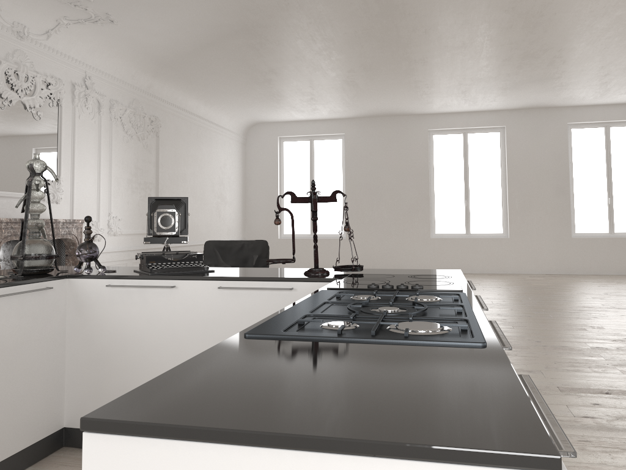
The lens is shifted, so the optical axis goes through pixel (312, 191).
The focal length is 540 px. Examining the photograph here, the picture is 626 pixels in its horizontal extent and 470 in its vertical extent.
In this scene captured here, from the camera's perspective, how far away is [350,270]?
2742 mm

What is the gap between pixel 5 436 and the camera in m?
2.42

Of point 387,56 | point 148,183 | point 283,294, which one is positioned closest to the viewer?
point 283,294

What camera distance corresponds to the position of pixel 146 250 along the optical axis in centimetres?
917

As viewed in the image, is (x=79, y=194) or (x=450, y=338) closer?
(x=450, y=338)

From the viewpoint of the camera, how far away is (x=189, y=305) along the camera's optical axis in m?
2.69

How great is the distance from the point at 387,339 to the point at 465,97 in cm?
1099

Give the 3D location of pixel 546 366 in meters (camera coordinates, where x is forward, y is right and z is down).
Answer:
(4.31, 1.86, 1.39)

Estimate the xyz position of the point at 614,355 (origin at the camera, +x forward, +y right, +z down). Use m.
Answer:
(4.63, 2.58, 1.41)

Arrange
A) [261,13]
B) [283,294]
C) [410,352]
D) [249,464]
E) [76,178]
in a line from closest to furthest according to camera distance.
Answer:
[249,464] → [410,352] → [283,294] → [261,13] → [76,178]

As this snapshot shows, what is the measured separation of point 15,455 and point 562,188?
40.1 feet

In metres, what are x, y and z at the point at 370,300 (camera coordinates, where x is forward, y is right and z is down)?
(1.75, 0.19, 0.35)

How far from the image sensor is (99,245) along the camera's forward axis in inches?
312

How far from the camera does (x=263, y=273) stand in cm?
283

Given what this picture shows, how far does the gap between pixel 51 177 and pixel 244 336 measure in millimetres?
6654

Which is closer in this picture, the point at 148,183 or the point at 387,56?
the point at 387,56

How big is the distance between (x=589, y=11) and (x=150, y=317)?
6.67m

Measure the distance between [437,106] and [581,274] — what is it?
4.96 meters

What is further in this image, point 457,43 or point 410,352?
point 457,43

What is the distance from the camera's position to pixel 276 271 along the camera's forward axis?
2942mm

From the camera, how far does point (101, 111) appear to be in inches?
315

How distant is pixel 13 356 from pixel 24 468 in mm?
545

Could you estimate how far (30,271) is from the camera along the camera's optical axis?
9.27ft
